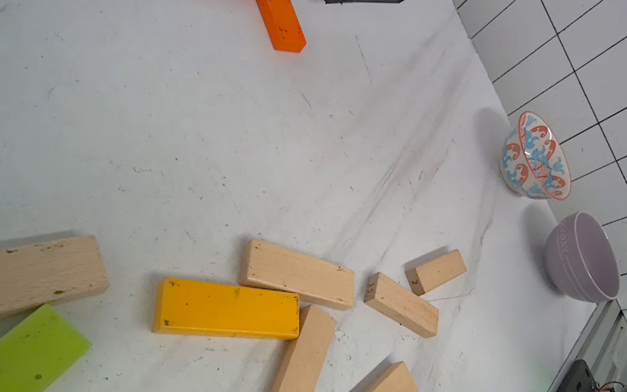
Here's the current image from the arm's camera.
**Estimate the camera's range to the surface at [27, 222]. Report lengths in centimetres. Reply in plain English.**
The camera is 24.3 centimetres from the surface at [27, 222].

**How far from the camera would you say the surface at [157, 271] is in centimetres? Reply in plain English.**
Roughly 26.8 centimetres.

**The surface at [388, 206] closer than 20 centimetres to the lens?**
no

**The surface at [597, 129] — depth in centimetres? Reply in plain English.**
Its depth is about 60.4 centimetres.

